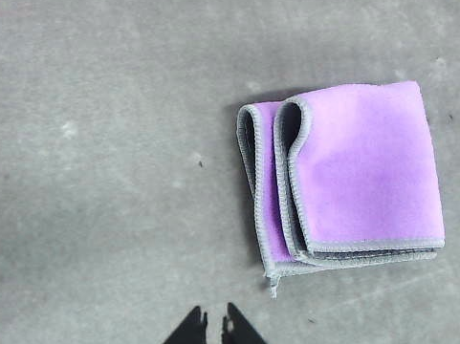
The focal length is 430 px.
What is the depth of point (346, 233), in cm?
28.7
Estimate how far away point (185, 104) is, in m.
0.284
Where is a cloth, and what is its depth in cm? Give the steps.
Pixel: (354, 173)
Edge pixels: (324, 89), (360, 267)
Apparent size = sqrt((360 - 324)^2 + (267 - 89)^2) = 182 px
True size: about 11.8 cm
Distance = focal length * true size / apparent size = 430 * 11.8 / 182 = 27.9 cm
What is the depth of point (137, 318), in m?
0.248
